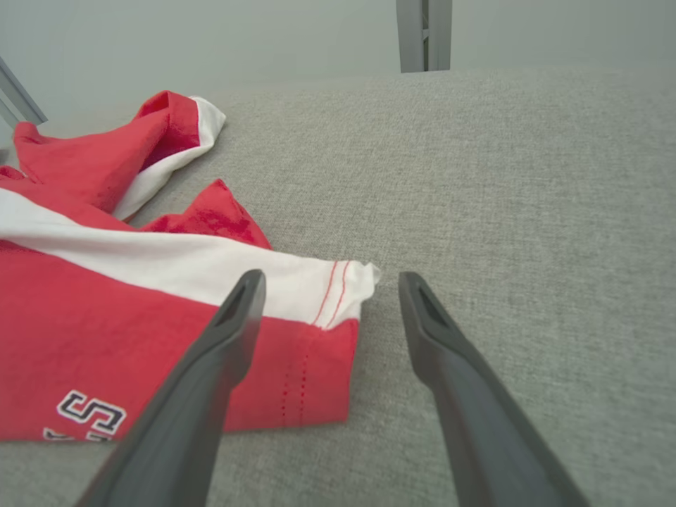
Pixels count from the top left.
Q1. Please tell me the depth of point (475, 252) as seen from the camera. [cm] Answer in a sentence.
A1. It's 13.7 cm away.

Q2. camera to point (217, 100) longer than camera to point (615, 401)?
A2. Yes.

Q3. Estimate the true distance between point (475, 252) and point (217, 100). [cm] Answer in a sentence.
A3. The distance is about 28.5 cm.

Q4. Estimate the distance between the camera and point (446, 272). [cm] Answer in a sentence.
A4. Point (446, 272) sits about 13.4 cm away.

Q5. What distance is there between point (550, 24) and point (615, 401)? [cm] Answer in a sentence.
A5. They're about 53.5 cm apart.

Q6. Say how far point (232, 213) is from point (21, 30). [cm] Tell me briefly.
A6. About 96.1 cm.

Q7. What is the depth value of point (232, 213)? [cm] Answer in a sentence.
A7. Point (232, 213) sits about 14.3 cm away.

